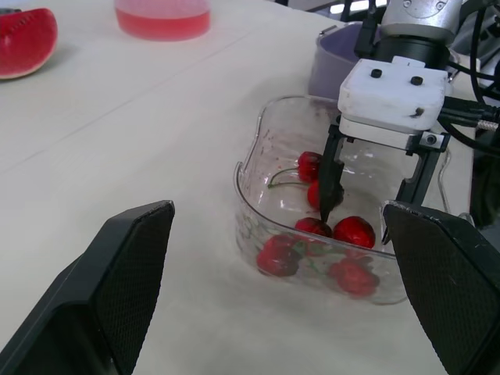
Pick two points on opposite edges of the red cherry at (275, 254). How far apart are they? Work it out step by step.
Actual span: about 2.8 cm
Edge pixels: (260, 251), (299, 259)
Span in the image = sqrt((299 - 260)^2 + (259 - 251)^2) = 40 px
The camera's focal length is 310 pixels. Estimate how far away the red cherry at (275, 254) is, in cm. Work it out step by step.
Depth = focal length * actual span / span in the image = 310 * 2.8 / 40 = 21.7 cm
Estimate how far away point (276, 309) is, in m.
0.211
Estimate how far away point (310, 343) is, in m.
0.198
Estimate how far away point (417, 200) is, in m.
0.204
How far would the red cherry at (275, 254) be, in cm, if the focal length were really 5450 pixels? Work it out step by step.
Depth = focal length * actual span / span in the image = 5450 * 2.8 / 40 = 381.5 cm
